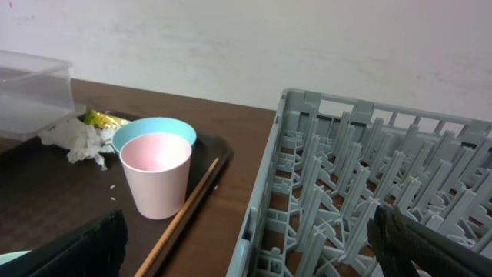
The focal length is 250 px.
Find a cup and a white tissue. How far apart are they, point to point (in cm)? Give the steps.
Cup: at (156, 153), depth ≈ 30.4 cm
White tissue: at (75, 135), depth ≈ 37.5 cm
Offset across the image ≈ 15.0 cm
Depth offset = 37.5 - 30.4 = 7.1 cm
Total distance = sqrt(offset across the image^2 + depth offset^2) = sqrt(15.0^2 + 7.1^2) = 16.6 cm
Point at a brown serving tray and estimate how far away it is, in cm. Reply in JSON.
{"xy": [57, 193], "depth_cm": 31.3}
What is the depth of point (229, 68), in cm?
59.3
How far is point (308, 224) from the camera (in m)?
0.26
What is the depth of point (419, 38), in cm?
49.7
